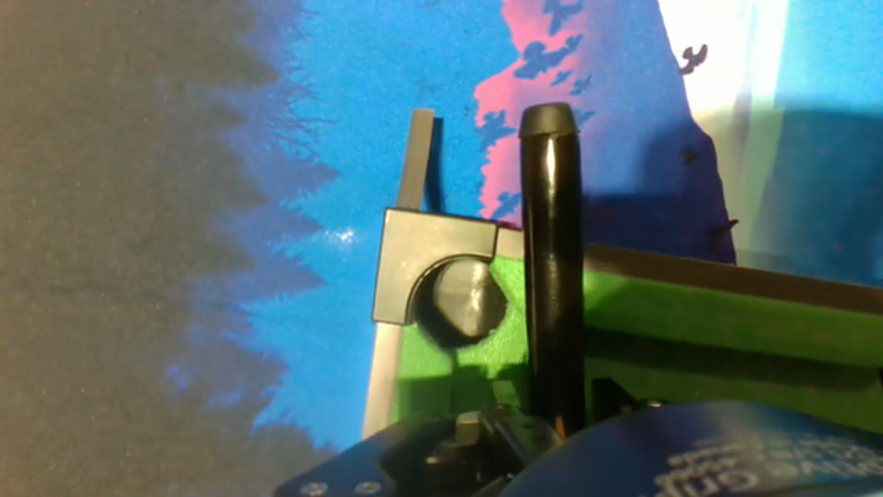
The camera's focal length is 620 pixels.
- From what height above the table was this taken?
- Approx. 28.2 cm
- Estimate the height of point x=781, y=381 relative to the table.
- Approx. 5.7 cm
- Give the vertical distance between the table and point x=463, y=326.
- Approx. 2.5 cm
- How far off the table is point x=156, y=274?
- Approx. 0.0 cm
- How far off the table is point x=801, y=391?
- Approx. 5.6 cm
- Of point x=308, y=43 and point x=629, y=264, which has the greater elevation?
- Point x=629, y=264
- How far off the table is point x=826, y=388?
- Approx. 5.7 cm
